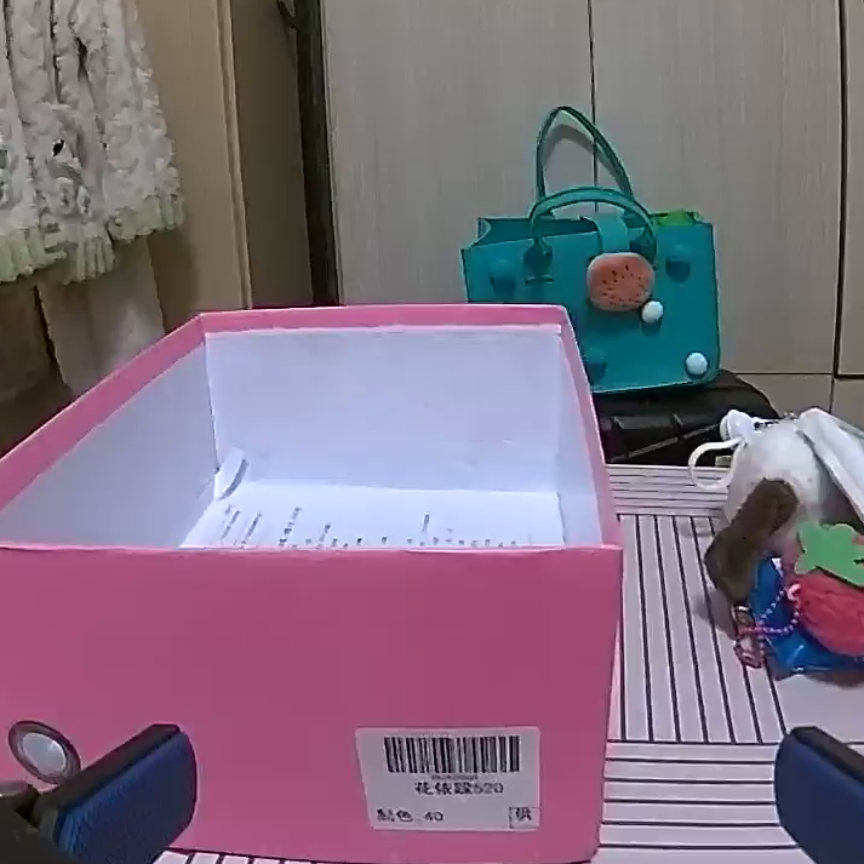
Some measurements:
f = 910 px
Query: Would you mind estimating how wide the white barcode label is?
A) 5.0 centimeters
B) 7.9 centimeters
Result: A)
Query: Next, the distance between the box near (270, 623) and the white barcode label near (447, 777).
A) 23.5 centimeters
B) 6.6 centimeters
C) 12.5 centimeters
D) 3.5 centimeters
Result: B)
